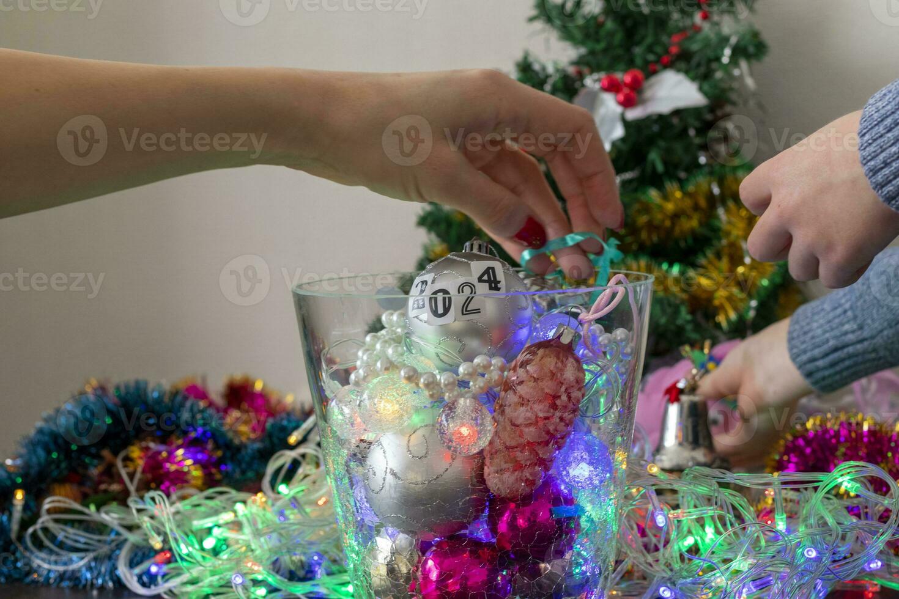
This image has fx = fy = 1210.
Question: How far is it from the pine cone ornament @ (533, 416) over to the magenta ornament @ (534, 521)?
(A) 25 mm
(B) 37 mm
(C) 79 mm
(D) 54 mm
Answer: (D)

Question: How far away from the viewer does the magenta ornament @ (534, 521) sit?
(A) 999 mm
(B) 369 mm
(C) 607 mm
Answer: (C)

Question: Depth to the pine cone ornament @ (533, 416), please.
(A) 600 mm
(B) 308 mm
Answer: (A)

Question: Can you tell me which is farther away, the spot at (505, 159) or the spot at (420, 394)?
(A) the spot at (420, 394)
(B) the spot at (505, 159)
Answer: (B)

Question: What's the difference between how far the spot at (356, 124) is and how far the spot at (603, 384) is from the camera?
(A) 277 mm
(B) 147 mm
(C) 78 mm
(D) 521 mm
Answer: (B)

